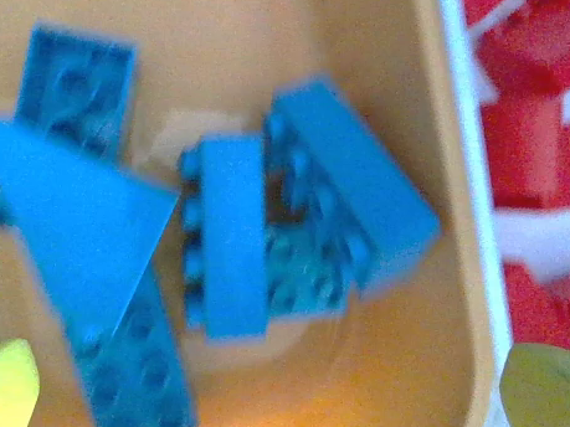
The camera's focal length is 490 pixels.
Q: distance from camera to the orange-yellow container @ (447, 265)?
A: About 0.138 metres
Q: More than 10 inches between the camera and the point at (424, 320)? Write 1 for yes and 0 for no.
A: 0
